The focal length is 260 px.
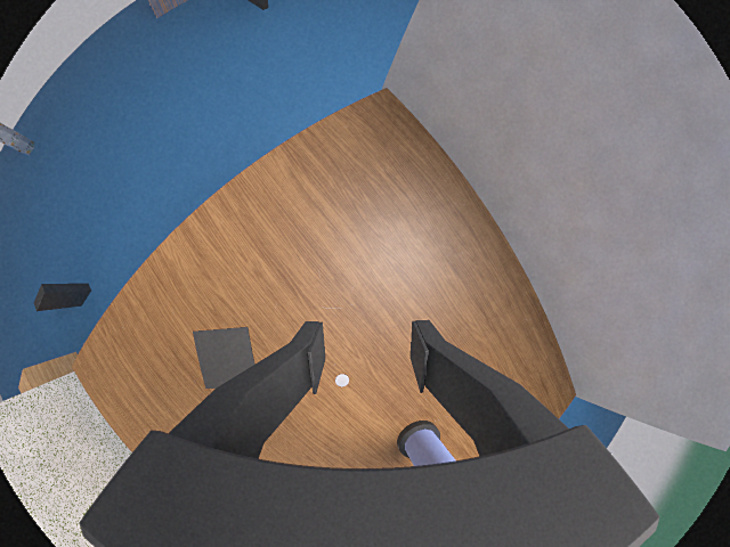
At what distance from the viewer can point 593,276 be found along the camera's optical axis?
327 millimetres

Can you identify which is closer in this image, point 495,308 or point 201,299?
point 201,299

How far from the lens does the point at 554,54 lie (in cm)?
16.1

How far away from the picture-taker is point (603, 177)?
0.715ft

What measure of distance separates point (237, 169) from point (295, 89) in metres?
0.63

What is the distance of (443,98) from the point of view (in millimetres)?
367

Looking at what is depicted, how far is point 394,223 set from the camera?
0.45 meters

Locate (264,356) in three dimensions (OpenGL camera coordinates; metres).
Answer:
(-0.173, -0.142, -0.401)

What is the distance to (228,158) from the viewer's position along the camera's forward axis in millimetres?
1200

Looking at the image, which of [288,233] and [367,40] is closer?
[288,233]

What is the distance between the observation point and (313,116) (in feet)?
4.23

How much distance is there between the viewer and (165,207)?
1.13m

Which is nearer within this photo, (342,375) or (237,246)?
(237,246)

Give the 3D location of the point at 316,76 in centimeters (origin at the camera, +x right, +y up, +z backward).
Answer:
(-31.2, 126.5, -129.5)

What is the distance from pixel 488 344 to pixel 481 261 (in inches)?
6.88

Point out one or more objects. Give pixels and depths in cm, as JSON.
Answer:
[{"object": "tile", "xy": [222, 353], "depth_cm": 38.4}, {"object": "coin", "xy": [341, 380], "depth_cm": 42.3}]

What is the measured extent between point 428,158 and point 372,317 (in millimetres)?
323

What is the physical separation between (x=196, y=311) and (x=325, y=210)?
0.29 meters
